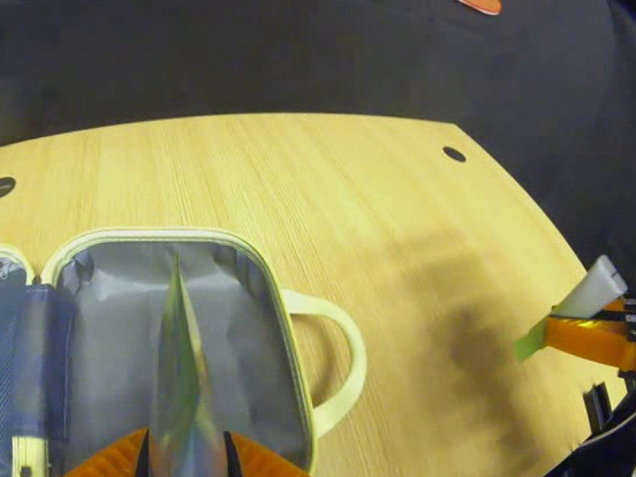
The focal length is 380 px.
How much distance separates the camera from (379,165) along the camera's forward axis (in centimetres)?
65.5

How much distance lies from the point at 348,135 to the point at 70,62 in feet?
1.661

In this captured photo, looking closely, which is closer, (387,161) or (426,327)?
(426,327)

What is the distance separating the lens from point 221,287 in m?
0.376

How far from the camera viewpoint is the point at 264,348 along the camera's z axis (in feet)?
1.103

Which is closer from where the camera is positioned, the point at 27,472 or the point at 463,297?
the point at 27,472

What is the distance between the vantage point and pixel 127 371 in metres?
0.287

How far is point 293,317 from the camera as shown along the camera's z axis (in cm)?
38.7

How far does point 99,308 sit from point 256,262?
0.176 metres

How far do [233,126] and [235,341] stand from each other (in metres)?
0.458

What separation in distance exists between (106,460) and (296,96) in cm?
67.8

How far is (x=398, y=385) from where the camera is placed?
376 millimetres

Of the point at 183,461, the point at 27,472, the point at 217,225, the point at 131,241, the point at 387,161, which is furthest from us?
the point at 387,161

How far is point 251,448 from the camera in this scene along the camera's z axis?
12.3 centimetres

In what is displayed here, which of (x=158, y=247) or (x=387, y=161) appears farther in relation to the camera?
(x=387, y=161)

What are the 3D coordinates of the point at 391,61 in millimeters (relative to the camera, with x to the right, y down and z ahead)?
(173, -384, 640)

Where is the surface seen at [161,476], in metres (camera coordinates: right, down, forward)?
(-0.044, 0.089, 0.089)

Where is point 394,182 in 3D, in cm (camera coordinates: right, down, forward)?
(13.8, -10.9, 63.1)

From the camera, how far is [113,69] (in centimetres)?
44.2

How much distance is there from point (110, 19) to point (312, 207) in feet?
1.385

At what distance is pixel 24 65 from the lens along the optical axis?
35.8 centimetres

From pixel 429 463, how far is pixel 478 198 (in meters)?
0.537

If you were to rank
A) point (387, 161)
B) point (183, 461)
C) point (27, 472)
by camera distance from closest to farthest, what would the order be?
point (183, 461)
point (27, 472)
point (387, 161)
